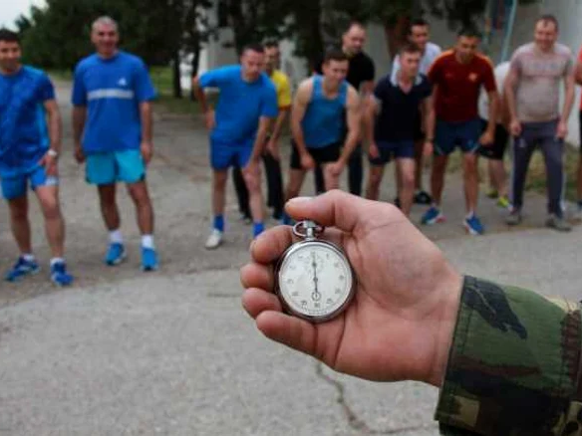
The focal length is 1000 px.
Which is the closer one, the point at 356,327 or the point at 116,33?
the point at 356,327

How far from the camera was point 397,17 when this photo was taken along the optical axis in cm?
1477

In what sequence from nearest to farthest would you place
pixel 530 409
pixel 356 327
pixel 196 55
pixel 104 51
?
1. pixel 530 409
2. pixel 356 327
3. pixel 104 51
4. pixel 196 55

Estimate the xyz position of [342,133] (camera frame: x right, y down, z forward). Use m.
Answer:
(0.47, -0.77, 9.08)

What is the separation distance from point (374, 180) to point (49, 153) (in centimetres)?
325

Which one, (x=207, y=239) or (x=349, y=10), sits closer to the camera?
(x=207, y=239)

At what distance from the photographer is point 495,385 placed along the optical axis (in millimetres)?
1748

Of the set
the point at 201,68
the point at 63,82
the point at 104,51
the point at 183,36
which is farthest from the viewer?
the point at 63,82

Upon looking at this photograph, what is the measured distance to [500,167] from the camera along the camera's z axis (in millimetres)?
10448

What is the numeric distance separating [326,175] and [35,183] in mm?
2648

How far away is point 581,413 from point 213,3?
76.3 feet

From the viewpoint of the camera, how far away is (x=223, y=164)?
8.83 m

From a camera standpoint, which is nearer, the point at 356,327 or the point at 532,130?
the point at 356,327

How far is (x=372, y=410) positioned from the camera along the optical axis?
465 cm

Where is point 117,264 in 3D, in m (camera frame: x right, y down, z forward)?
(-1.43, 0.38, 8.26)

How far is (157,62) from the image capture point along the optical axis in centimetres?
2465

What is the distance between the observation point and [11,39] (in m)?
7.53

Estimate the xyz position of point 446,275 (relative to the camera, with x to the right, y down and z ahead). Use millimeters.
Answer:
(329, 121, 2099)

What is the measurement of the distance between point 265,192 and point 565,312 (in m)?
10.4

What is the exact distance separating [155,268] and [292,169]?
1.83 m

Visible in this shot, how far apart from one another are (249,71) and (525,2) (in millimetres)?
7855

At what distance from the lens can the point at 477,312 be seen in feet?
5.97

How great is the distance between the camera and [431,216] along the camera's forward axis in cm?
959
